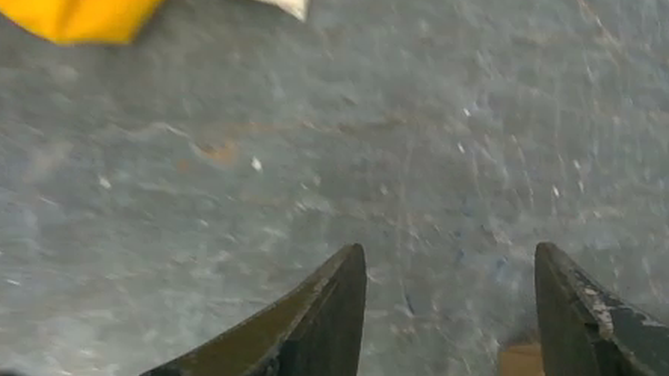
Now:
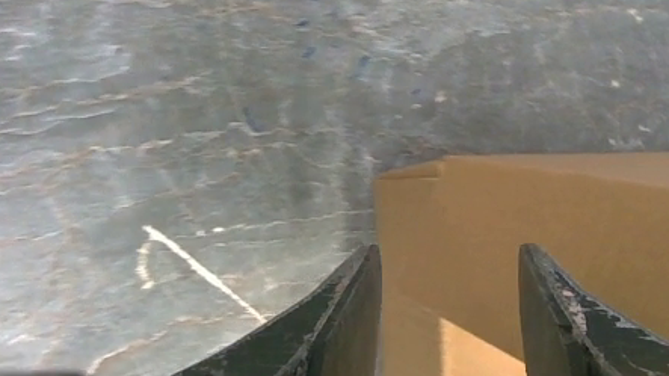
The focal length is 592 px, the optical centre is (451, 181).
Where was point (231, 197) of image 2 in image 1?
[389, 364]
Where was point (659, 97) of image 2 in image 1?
out of view
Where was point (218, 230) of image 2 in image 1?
out of view
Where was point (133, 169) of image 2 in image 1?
hidden
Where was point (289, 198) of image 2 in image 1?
[430, 370]
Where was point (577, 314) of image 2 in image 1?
on the gripper
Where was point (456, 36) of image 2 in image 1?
[575, 248]
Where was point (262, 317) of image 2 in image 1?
out of view
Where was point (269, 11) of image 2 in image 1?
[435, 223]
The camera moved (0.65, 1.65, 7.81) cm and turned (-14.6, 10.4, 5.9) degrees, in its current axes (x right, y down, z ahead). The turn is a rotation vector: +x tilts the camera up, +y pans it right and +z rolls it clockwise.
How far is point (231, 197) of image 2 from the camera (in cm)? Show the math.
Match in image 1: (389, 364)
Lens distortion: small
Corrected for the turn = (389, 364) rotated by (14.6, -10.4, -5.9) degrees = (294, 222)
Shift in x = 294 - 231 = 63 px
Pixels from centre = 294 - 451 = -157 px
Depth = (focal length * move right - pixels from centre * move ahead) / shift = (592 * 0.65 - (-157) * 7.81) / 63 = (384.8 - (-1226.17)) / 63 = 1610.97 / 63 = 25.6 cm
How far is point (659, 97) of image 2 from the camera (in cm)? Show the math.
Match in image 1: out of view, so can't triangulate
Estimated depth: about 41.3 cm
